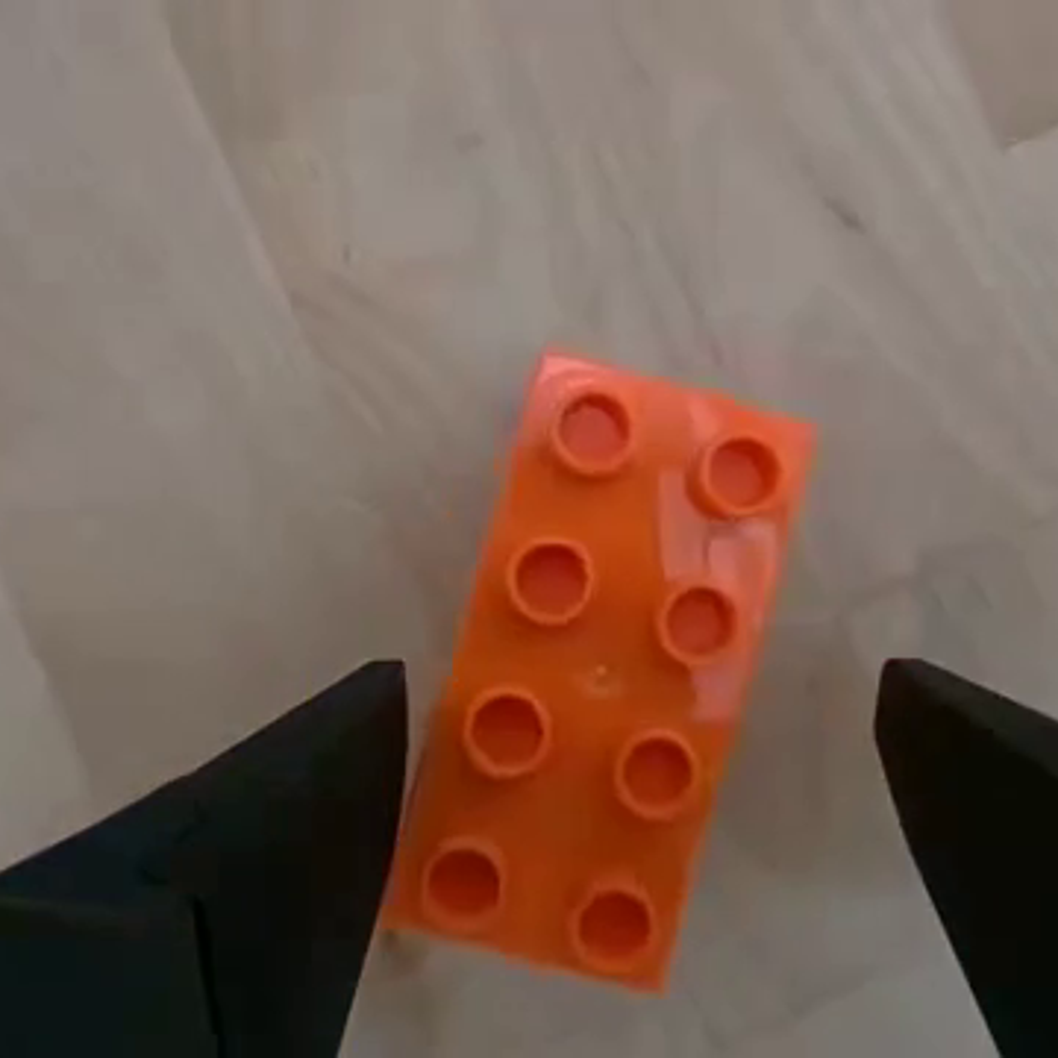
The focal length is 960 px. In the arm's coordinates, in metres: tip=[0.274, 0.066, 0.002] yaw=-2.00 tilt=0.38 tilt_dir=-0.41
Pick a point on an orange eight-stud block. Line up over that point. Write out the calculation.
Orange eight-stud block: pixel (624, 706)
Going straight down, the gripper lands at: (641, 697)
Offset right in the picture: about -0.003 m
Offset up in the picture: about 0.001 m
Picture right, in the arm's axes = (cos(yaw), sin(yaw)) = (cos(-2.00), sin(-2.00)) = (-0.416, -0.909)
Picture up, in the arm's axes = (-sin(yaw), cos(yaw)) = (0.909, -0.416)
Move = offset right * picture right + offset up * picture up = -0.003 * (-0.416, -0.909) + 0.001 * (0.909, -0.416) = (0.002, 0.002) m
New position = tip + move = (0.274, 0.066) + (0.002, 0.002) = (0.276, 0.068) m
Distance to move = sqrt(0.002^2 + 0.002^2) = 0.003 m
Lined up before the move (within 0.02 m)? 0.003 < 0.02, so yes
